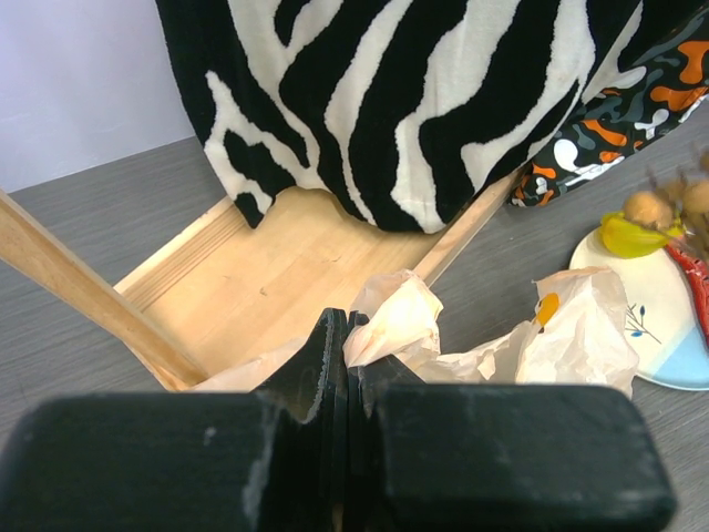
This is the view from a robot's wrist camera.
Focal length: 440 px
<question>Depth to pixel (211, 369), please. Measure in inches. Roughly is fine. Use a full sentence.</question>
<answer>Seen from the camera, pixel (211, 369) lies at a depth of 18 in.</answer>
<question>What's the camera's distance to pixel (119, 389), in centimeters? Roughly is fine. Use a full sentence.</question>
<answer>The camera sees pixel (119, 389) at a depth of 44 cm.</answer>
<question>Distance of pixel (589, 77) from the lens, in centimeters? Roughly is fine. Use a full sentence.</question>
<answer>From the viewpoint of this photo, pixel (589, 77) is 37 cm away.</answer>
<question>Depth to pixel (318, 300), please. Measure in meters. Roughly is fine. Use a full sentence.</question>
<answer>Measured from the camera, pixel (318, 300) is 0.49 m away.</answer>
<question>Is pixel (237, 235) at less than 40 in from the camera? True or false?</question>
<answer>True.</answer>
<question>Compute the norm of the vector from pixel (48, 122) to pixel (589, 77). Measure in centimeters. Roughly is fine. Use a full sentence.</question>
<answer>A straight line from pixel (48, 122) to pixel (589, 77) would be 58 cm long.</answer>
